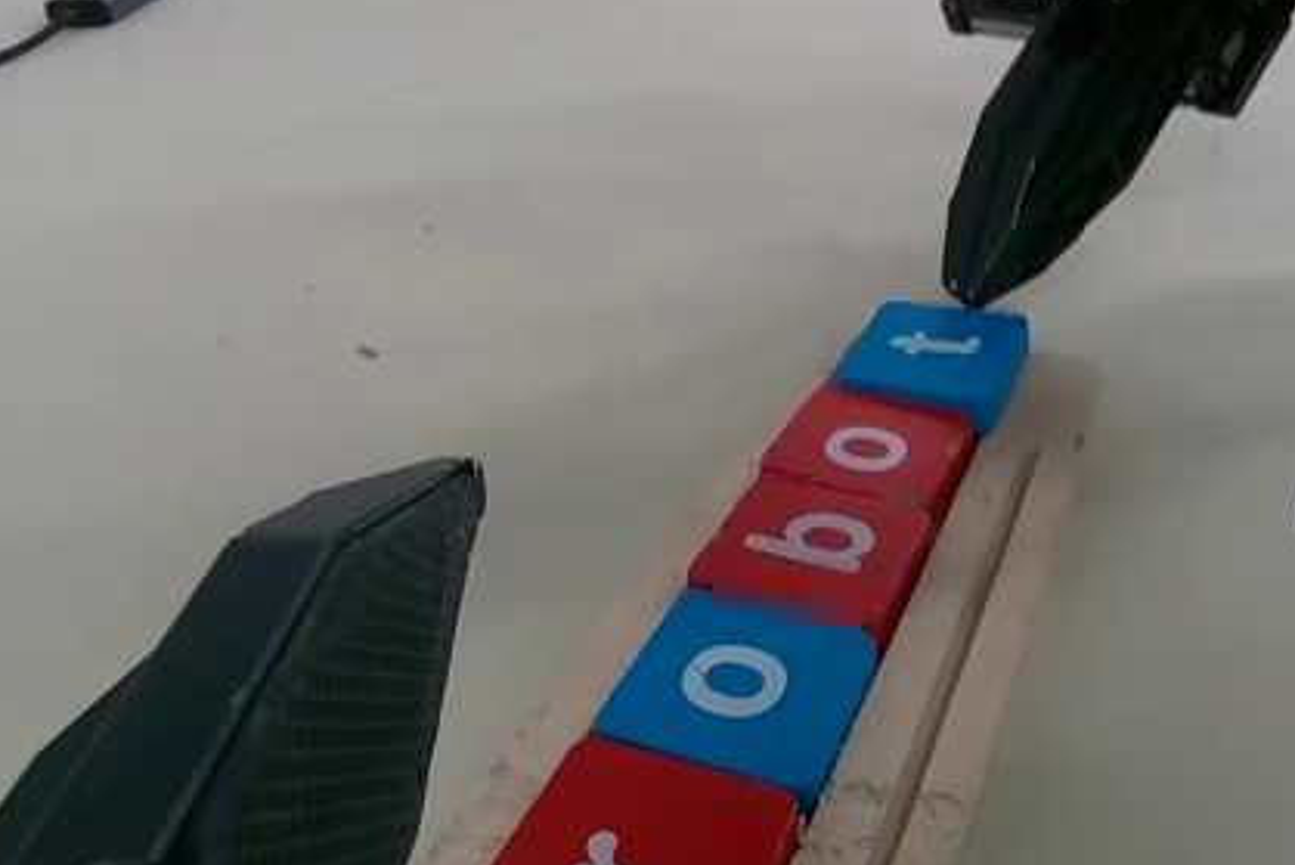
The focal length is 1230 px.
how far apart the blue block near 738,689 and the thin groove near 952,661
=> Somewhere around 3.2 cm.
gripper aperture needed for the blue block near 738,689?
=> That'd be about 3.0 cm.
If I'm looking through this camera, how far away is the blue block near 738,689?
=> 15.7 cm, roughly.
